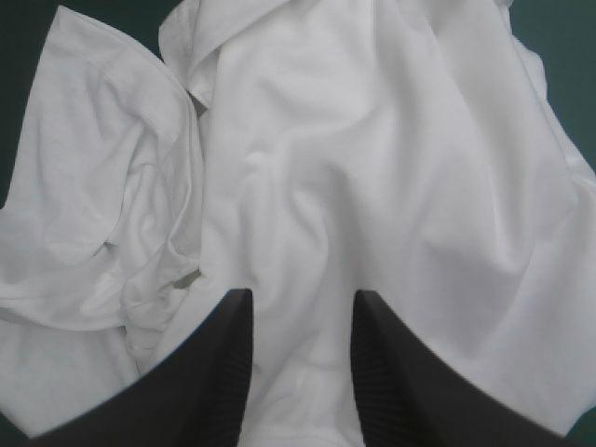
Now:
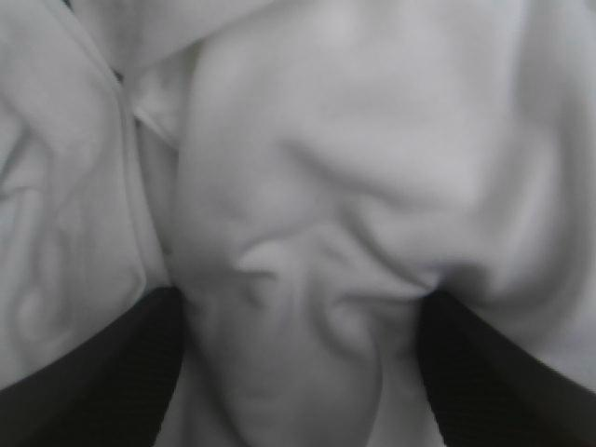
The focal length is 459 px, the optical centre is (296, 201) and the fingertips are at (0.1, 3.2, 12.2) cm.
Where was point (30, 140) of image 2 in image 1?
[146, 134]
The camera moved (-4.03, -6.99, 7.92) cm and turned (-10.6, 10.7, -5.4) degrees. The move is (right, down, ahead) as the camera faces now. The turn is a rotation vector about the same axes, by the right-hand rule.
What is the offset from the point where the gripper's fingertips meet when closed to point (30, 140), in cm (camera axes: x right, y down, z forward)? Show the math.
Match in image 1: (146, 134)
Lens distortion: small
Corrected for the turn = (146, 134) rotated by (10.6, -10.7, 5.4) degrees = (45, 13)
Parallax in y = 13 - 140 = -127 px
Pixels from centre = 13 - 201 = -188 px
Depth = (focal length * move down - pixels from centre * move ahead) / parallax = (459 * (-6.99) - (-188) * 7.92) / (-127) = (-3208.41 - (-1488.96)) / (-127) = -1719.45 / (-127) = 13.5 cm
Right of the camera = (x - centre x) * depth / focal length = (30 - 296) * 13.5 / 459 = -7.8 cm
Down from the camera = (y - centre y) * depth / focal length = (140 - 201) * 13.5 / 459 = -1.8 cm
From the fingertips = (right, down, depth) - fingertips = (-7.8, -1.8, 13.5) - (0.1, 3.2, 12.2) = (-7.9, -5.0, 1.3) cm
Would the fingertips close on that exact spot? no
